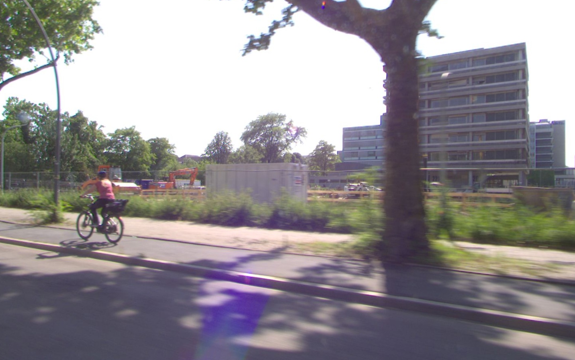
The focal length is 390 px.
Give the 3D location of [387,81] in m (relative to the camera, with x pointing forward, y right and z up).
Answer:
(8.24, 2.06, 1.96)

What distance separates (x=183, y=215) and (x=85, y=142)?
46090 mm

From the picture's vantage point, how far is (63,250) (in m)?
8.99

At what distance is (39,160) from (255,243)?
154 ft

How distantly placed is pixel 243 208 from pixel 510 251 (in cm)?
813

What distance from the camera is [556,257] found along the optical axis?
26.6 ft

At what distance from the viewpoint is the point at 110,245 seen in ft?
30.0

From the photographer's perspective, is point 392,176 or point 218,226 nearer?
point 392,176

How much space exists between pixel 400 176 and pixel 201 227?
6946mm

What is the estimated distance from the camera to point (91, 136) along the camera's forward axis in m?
61.4

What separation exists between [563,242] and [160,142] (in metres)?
69.6

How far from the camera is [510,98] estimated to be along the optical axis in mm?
78618

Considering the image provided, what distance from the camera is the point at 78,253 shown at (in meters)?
8.67

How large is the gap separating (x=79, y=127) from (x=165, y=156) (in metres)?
20.0

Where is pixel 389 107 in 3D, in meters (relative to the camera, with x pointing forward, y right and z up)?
(8.12, 2.08, 1.41)

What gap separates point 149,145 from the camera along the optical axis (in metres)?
63.9

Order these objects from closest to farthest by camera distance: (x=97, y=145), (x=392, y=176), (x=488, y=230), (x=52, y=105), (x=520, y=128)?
(x=392, y=176)
(x=488, y=230)
(x=52, y=105)
(x=97, y=145)
(x=520, y=128)

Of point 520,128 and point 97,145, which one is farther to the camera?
point 520,128

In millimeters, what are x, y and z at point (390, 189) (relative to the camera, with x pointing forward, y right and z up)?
(8033, 2054, -176)

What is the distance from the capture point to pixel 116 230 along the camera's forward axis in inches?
385

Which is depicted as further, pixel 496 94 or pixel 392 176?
pixel 496 94

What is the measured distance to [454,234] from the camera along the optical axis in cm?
1057

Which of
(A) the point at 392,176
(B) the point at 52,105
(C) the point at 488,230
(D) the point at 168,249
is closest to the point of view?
(A) the point at 392,176
